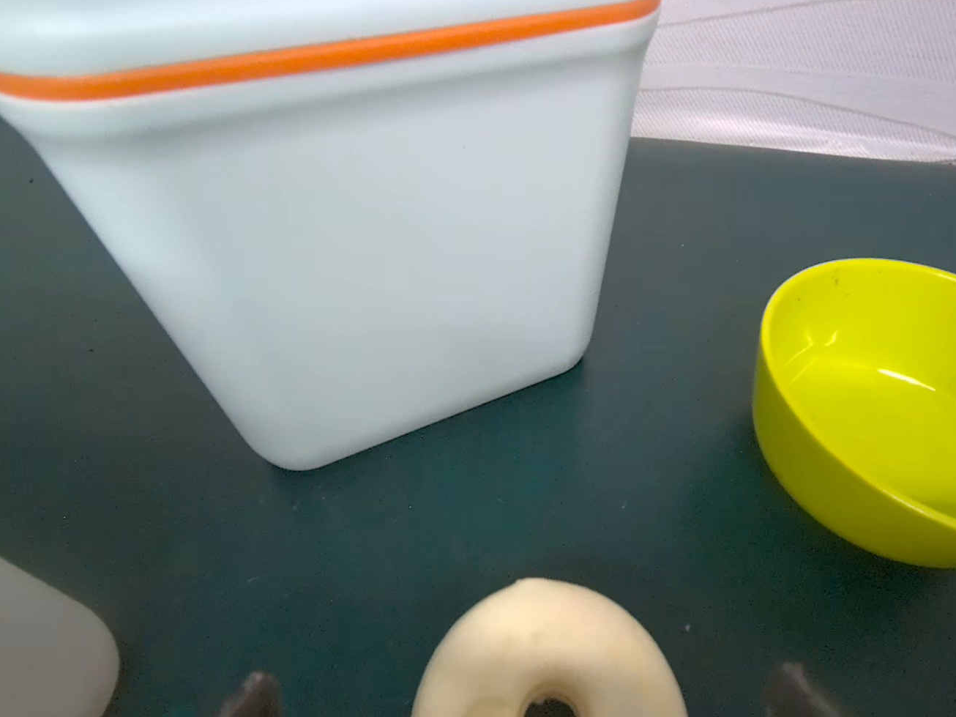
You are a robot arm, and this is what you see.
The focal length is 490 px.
the lime bowl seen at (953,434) offset from gripper (L/R) (meters) = 0.17 to the right
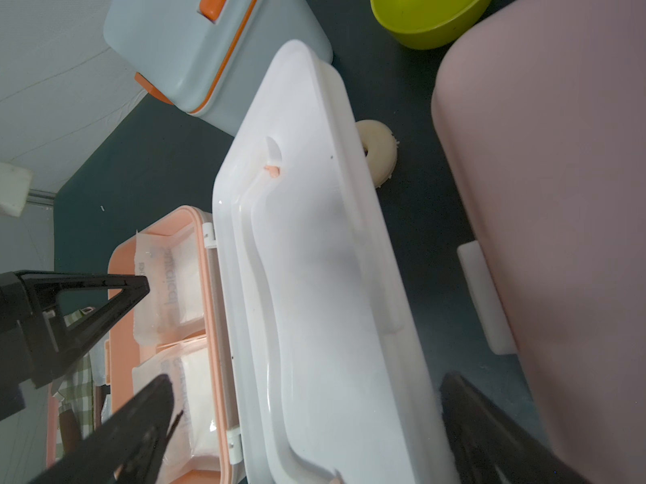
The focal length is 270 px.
the small cream toothed wheel offset from gripper (L/R) (meters) = 0.07 to the right
